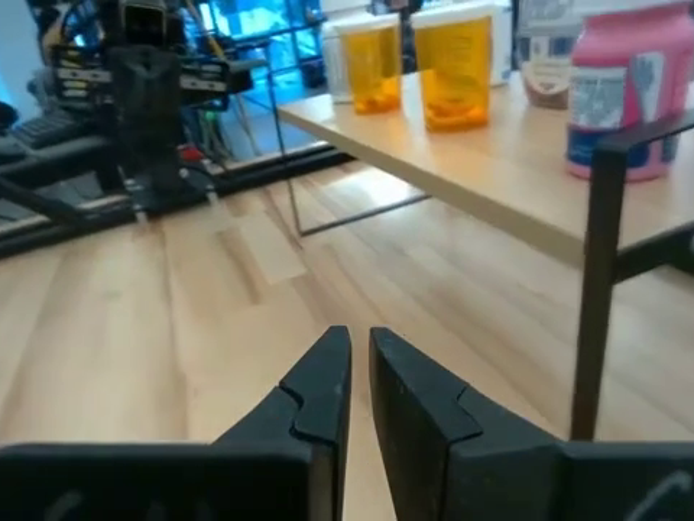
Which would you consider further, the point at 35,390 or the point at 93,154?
the point at 93,154

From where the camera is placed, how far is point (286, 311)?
40.4 centimetres

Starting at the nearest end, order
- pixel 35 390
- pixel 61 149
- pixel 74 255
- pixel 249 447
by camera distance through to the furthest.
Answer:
pixel 249 447 < pixel 35 390 < pixel 74 255 < pixel 61 149

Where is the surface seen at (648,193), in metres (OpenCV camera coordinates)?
(0.107, -0.024, 0.173)

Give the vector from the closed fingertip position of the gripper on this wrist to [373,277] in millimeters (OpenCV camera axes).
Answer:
(20, -4, 327)

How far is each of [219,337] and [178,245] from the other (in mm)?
229

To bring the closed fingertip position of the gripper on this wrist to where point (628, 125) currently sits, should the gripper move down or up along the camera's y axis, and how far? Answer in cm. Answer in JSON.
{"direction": "up", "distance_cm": 6.7}

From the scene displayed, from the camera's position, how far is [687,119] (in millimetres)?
140

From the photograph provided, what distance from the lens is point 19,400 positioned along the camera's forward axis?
348mm

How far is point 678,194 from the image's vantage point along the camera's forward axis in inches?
6.65

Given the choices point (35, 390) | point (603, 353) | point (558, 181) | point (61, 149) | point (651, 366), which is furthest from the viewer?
point (61, 149)

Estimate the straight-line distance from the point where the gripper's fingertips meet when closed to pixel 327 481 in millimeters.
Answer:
57

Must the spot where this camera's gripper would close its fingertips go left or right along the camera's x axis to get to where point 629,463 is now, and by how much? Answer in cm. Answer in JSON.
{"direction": "right", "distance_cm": 1.7}

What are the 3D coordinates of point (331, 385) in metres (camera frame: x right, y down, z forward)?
(-0.003, 0.020, 0.074)

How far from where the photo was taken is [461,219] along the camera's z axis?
52.0 cm

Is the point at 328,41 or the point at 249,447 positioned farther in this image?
the point at 328,41

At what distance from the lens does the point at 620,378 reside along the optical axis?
0.29m

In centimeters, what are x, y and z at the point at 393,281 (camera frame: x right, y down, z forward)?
(4.1, 1.9, 42.6)

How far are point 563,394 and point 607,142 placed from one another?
199 millimetres

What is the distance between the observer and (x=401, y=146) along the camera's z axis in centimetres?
27.1

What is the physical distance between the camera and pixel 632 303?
0.35 meters

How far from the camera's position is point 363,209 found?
58.3 cm

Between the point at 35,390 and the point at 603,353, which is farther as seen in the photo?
the point at 35,390

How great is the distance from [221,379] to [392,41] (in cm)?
27.7

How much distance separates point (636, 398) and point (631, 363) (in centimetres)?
3.1

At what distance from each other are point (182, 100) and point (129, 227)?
234mm

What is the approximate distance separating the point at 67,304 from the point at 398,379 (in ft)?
1.65
